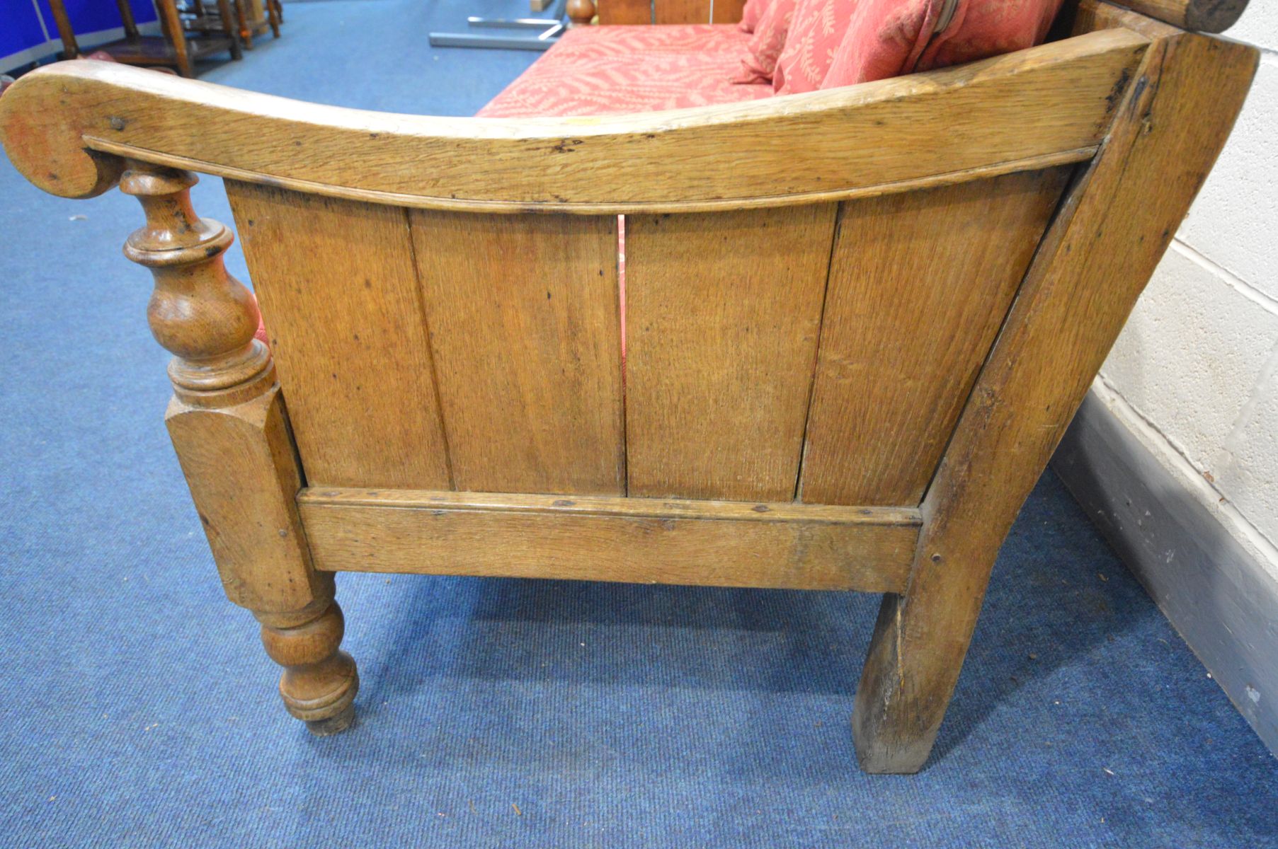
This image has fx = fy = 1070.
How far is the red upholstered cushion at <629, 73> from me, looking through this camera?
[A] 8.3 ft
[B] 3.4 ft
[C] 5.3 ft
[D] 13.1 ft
C
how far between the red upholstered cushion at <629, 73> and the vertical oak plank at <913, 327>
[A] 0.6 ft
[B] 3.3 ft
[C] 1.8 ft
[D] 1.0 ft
B
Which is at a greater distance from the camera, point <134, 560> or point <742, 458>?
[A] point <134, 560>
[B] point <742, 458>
A
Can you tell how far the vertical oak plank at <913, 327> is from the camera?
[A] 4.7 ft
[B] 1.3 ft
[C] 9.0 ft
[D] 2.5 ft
D
